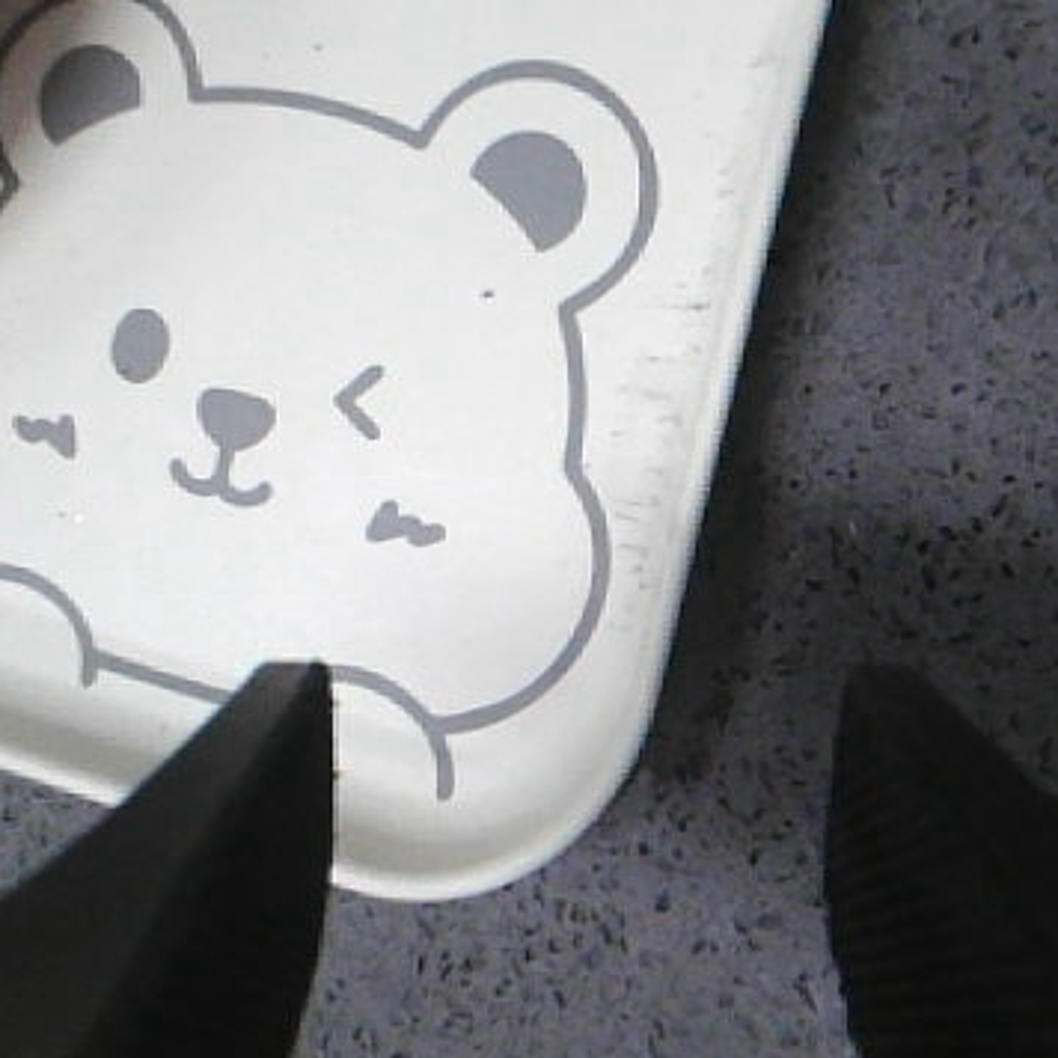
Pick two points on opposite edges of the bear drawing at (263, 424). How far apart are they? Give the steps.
Physical size ≈ 8.3 cm
Opposite edges: (181, 687), (362, 109)
Size in pixels = √((362 − 181)² + (687 − 109)²) = 606 px
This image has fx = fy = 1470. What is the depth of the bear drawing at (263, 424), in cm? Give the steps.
Depth = focal length × physical size / size in pixels = 1470 × 8.3 / 606 = 20.1 cm
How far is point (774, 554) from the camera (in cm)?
18.9
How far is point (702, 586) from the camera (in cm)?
19.0
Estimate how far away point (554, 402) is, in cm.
19.4
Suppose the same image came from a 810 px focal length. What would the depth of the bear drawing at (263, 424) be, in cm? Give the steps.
Depth = focal length × physical size / size in pixels = 810 × 8.3 / 606 = 11.1 cm
